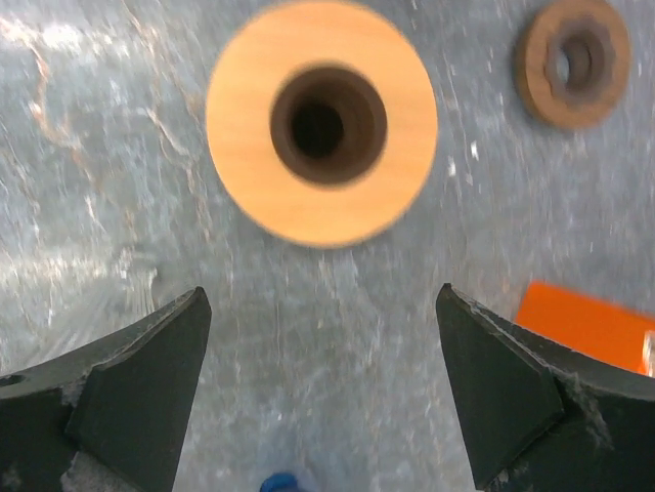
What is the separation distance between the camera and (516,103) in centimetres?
35.7

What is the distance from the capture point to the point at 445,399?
385 mm

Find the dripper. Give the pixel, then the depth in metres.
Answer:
(322, 120), 0.247 metres

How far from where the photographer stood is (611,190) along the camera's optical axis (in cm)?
39.9

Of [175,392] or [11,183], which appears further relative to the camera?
[11,183]

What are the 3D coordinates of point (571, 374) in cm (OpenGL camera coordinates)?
(4.3, -2.2, -7.7)

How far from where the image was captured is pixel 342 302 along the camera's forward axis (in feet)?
1.124

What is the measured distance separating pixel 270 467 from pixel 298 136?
0.858 feet

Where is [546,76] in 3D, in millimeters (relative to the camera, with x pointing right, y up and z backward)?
(164, 127, -329)

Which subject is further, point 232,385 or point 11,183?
point 232,385

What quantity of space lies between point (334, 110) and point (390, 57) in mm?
40

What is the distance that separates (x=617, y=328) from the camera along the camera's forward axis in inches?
11.75

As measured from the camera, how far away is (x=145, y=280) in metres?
0.299

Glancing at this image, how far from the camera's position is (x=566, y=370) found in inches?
3.13

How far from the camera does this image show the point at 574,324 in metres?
0.332

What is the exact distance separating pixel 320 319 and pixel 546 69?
9.92 inches

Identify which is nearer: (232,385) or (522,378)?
(522,378)

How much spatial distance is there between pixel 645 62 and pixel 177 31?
390 mm
